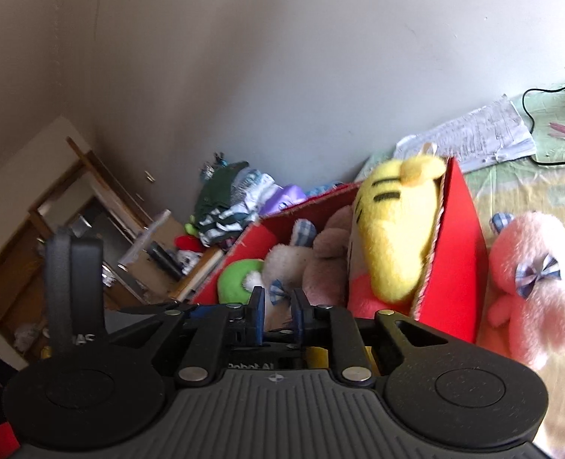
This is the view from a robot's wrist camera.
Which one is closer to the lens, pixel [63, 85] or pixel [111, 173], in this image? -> pixel [63, 85]
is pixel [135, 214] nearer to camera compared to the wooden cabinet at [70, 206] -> yes
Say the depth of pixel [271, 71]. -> 0.70 meters
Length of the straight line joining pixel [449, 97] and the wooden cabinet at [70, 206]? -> 3.79 meters
